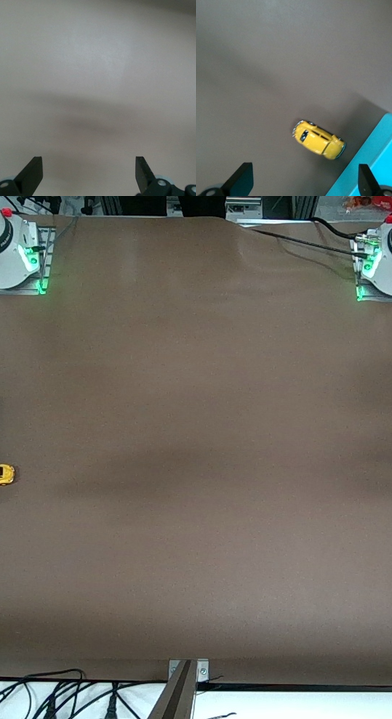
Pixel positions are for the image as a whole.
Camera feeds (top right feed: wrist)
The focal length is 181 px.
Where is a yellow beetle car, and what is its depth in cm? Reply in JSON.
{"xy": [319, 139], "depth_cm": 35.7}
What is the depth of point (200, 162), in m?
0.421
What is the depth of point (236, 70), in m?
0.365
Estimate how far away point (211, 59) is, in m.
0.362
